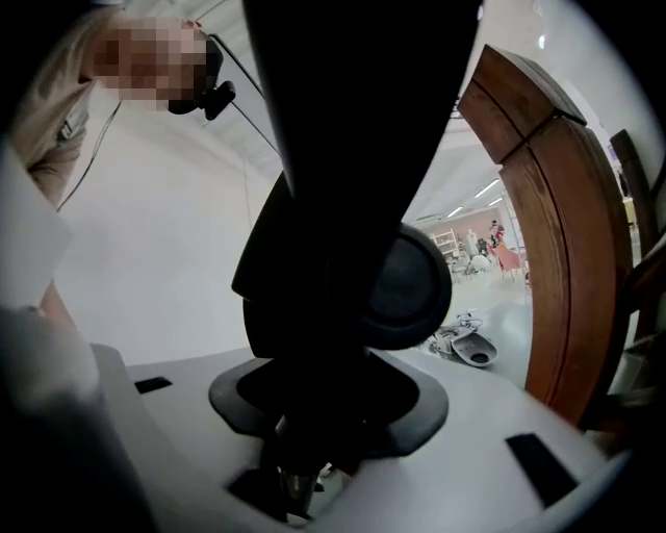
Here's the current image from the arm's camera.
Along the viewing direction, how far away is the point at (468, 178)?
Approx. 2681 millimeters

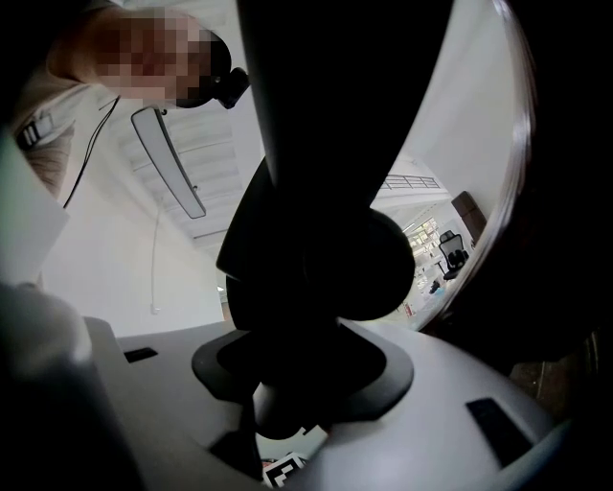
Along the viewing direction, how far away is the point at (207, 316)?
Approx. 1989 millimeters

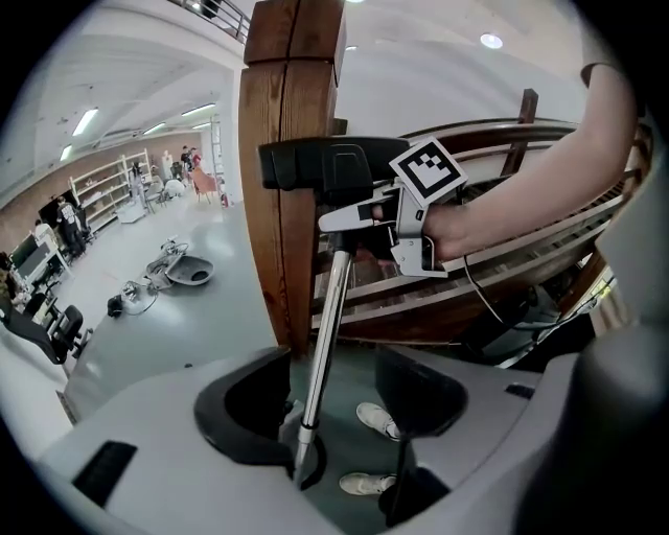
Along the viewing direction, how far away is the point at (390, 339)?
Approx. 909 millimeters

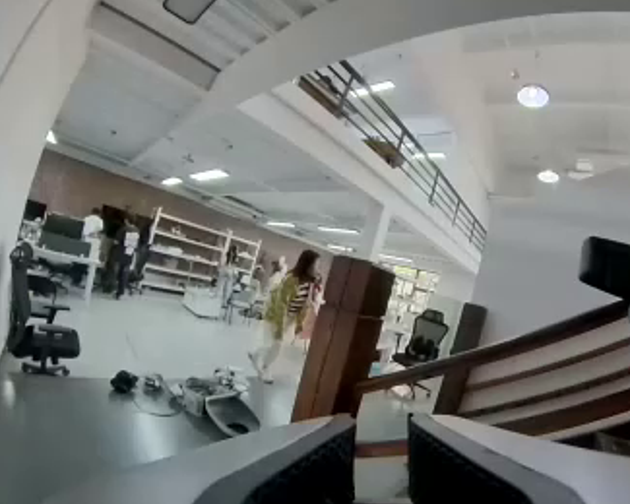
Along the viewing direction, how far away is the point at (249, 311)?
Approx. 5919 millimeters

